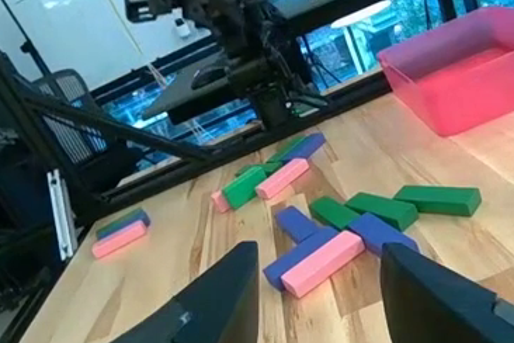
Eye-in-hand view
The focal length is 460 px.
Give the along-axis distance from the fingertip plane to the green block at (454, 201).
260 mm.
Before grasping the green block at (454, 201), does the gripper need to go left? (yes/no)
No.
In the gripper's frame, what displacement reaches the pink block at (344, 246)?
37 mm to the right, 133 mm down, 251 mm forward.
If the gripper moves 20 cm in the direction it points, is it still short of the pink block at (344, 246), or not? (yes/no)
Yes.
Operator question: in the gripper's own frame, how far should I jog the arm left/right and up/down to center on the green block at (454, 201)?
128 mm to the right, 96 mm down.
